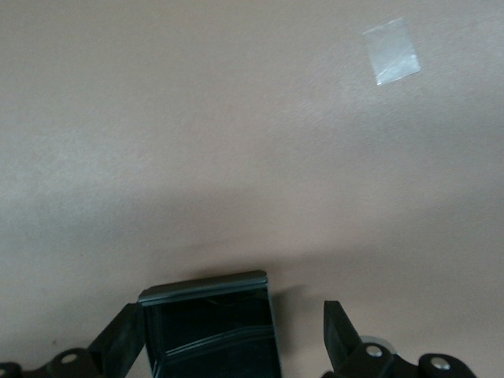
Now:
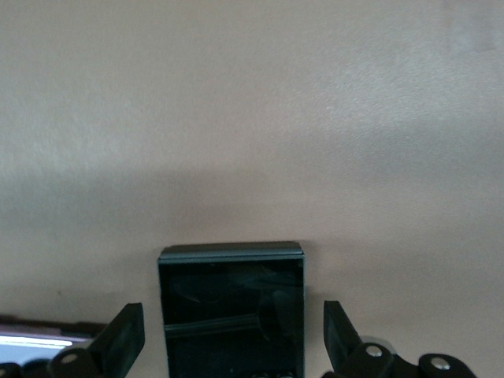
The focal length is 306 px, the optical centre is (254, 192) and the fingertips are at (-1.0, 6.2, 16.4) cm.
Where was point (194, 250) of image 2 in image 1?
[170, 290]
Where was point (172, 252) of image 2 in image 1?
[151, 294]
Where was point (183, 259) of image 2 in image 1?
[160, 300]
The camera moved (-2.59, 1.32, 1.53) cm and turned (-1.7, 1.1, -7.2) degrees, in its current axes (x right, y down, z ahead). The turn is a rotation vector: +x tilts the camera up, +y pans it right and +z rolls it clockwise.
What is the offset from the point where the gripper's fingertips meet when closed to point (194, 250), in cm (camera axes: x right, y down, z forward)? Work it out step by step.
In image 1: (170, 290)
Lens distortion: small
Corrected for the turn = (170, 290) rotated by (1.7, -1.1, 7.2) degrees = (153, 269)
Disparity in x = 153 − 194 = -41 px
Pixels from centre = 153 − 254 = -101 px
Depth = (focal length × move right − pixels from centre × move ahead) ÷ disparity = (306 × (-2.59) − (-101) × 1.53) ÷ (-41) = (-792.54 − (-154.53)) ÷ (-41) = -638.01 ÷ (-41) = 15.6 cm
Right of the camera = (x − centre x) × depth ÷ focal length = (194 − 254) × 15.6 ÷ 306 = -3.1 cm
Down from the camera = (y − centre y) × depth ÷ focal length = (250 − 192) × 15.6 ÷ 306 = 3.0 cm
Offset = (right, down, depth) − fingertips = (-3.1, 3.0, 15.6) − (-1.0, 6.2, 16.4) = (-2.1, -3.2, -0.8) cm
Between the fingers? no
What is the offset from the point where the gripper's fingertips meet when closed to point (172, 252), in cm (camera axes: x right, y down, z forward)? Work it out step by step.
In image 1: (151, 294)
Lens distortion: small
Corrected for the turn = (151, 294) rotated by (1.7, -1.1, 7.2) degrees = (134, 271)
Disparity in x = 134 − 172 = -38 px
Pixels from centre = 134 − 254 = -120 px
Depth = (focal length × move right − pixels from centre × move ahead) ÷ disparity = (306 × (-2.59) − (-120) × 1.53) ÷ (-38) = (-792.54 − (-183.6)) ÷ (-38) = -608.94 ÷ (-38) = 16.0 cm
Right of the camera = (x − centre x) × depth ÷ focal length = (172 − 254) × 16.0 ÷ 306 = -4.3 cm
Down from the camera = (y − centre y) × depth ÷ focal length = (252 − 192) × 16.0 ÷ 306 = 3.1 cm
Offset = (right, down, depth) − fingertips = (-4.3, 3.1, 16.0) − (-1.0, 6.2, 16.4) = (-3.3, -3.1, -0.4) cm
Between the fingers? no
